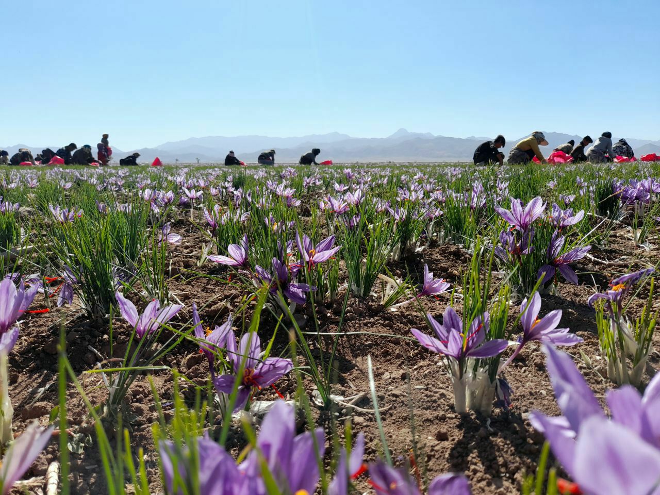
* **the purple crocus flower at <459, 339> depth:** 36.5 cm
